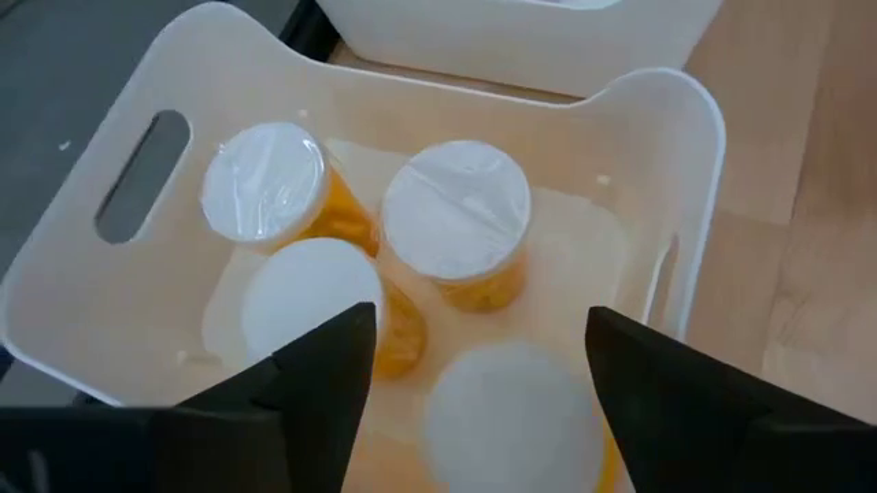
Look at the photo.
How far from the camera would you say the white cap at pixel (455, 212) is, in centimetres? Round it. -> Maybe 13 cm.
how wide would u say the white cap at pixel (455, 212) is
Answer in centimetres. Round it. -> Best guess: 4 cm.
